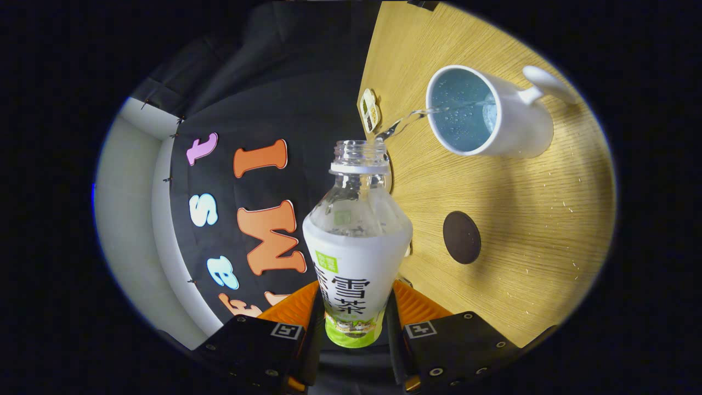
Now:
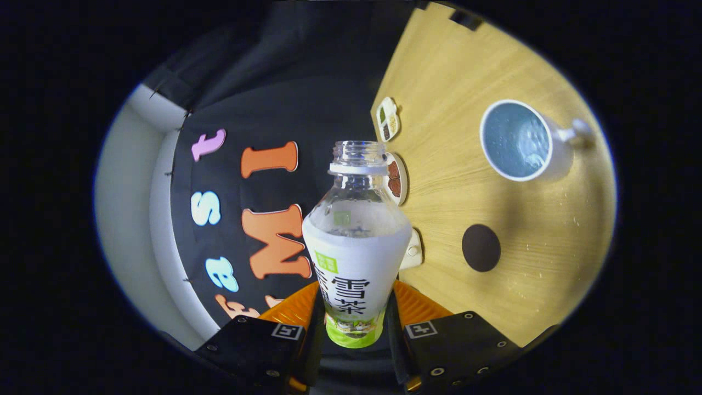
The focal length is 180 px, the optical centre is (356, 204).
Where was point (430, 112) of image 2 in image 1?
[403, 99]
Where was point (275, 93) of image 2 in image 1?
[262, 94]
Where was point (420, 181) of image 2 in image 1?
[401, 170]
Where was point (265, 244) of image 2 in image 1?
[261, 241]
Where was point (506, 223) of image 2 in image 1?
[484, 209]
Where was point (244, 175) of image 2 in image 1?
[237, 175]
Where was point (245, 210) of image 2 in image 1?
[240, 209]
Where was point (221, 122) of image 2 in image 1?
[213, 126]
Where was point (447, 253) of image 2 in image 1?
[430, 243]
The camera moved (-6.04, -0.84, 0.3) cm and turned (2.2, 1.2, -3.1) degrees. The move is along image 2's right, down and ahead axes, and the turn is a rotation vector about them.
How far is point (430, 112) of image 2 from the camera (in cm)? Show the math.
Same point in image 1: (403, 99)
Lens distortion: too large to triangulate
Depth ≈ 35.9 cm
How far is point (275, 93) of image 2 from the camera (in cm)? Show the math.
Same point in image 1: (262, 94)
Lens distortion: too large to triangulate
Depth ≈ 79.6 cm
